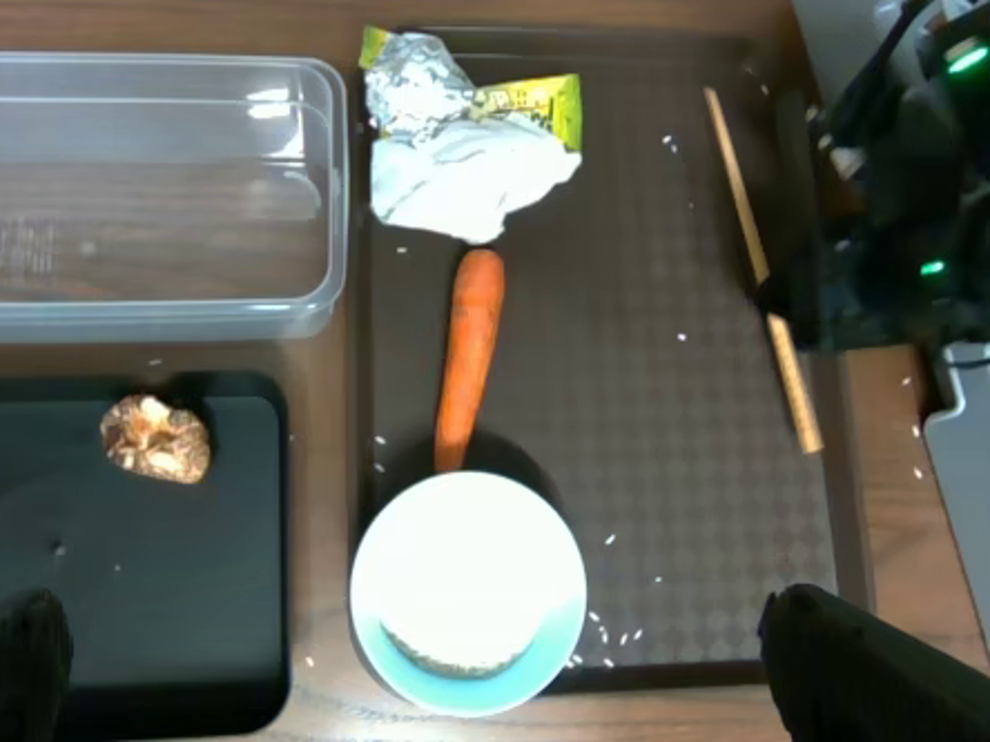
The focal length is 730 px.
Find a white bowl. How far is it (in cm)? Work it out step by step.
Position in the image: (467, 509)
Endpoints: (468, 473), (468, 716)
Size in the image = 716 - 473 = 243 px
Physical size ≈ 12.3 cm
Depth = focal length * physical size / size in the image = 730 * 12.3 / 243 = 37.0 cm
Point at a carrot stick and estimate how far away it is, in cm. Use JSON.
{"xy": [476, 304], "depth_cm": 41.5}
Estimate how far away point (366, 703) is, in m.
0.396
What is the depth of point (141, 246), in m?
0.435
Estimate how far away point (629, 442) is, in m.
0.432
